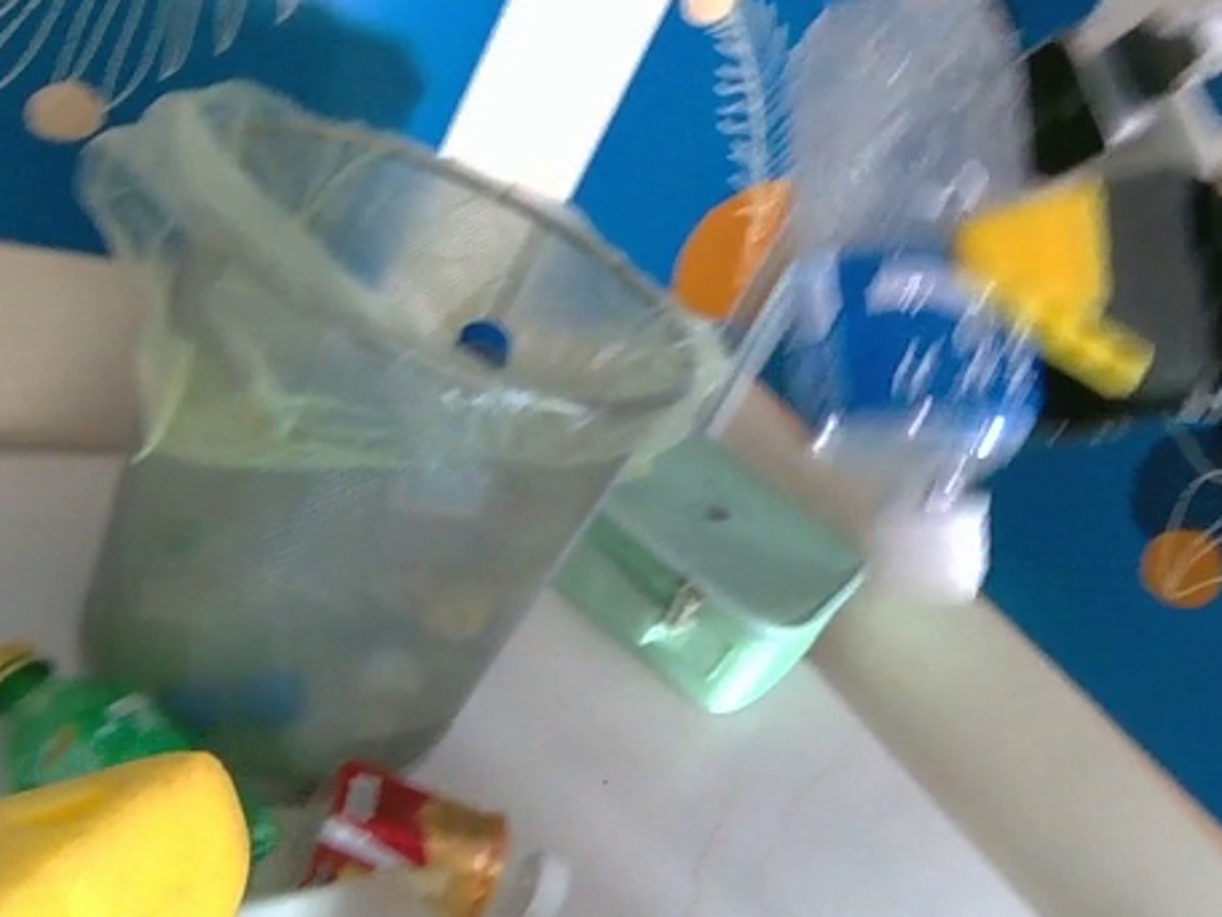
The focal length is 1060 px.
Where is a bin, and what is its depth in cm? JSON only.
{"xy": [349, 446], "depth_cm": 42.1}
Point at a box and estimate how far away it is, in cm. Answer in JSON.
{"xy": [708, 580], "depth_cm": 77.1}
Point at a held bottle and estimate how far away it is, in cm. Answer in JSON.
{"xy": [923, 285], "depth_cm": 26.8}
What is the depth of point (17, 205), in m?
0.593
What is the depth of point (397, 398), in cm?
40.9
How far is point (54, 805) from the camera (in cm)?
8.2
